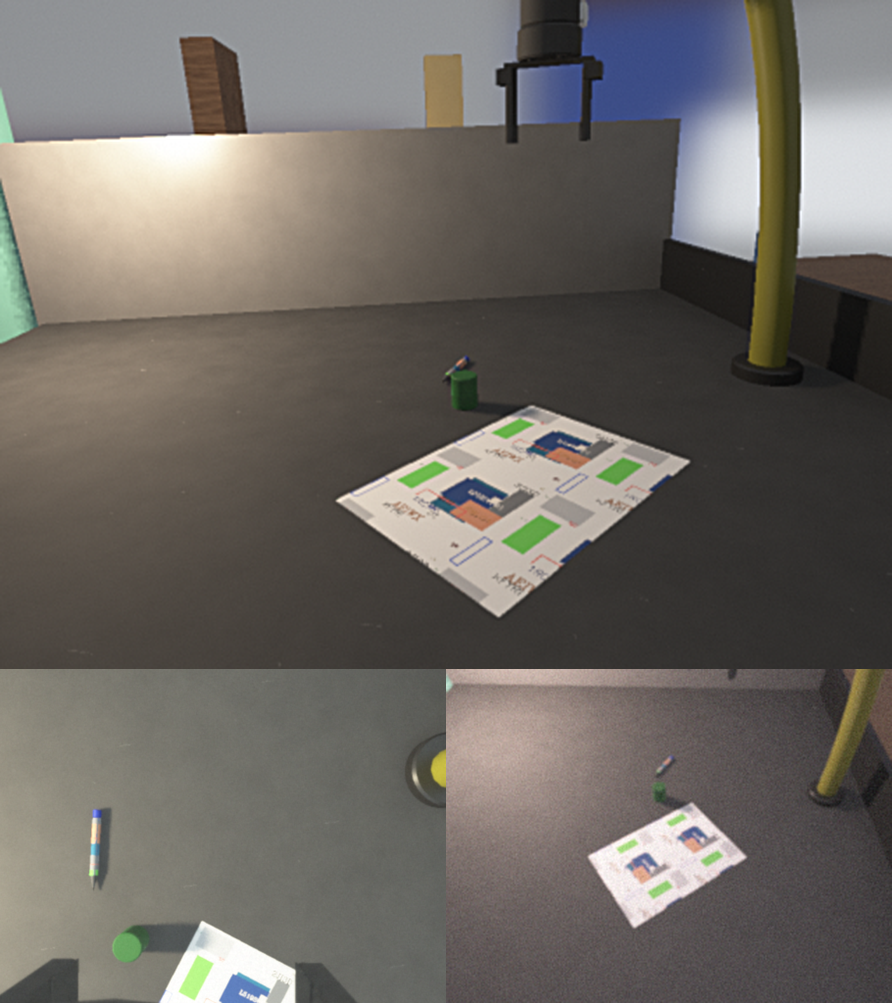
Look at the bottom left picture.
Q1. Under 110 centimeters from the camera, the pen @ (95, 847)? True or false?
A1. true

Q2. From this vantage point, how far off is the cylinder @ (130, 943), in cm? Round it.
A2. Somewhere near 40 centimeters.

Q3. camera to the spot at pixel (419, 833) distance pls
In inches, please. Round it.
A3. Its depth is about 18 inches.

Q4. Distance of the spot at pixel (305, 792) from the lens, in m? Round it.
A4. The camera is 0.46 meters from the spot at pixel (305, 792).

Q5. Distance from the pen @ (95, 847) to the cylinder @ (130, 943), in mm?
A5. 127 millimeters or so.

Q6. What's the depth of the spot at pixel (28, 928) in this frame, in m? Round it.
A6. Looks like 0.45 meters.

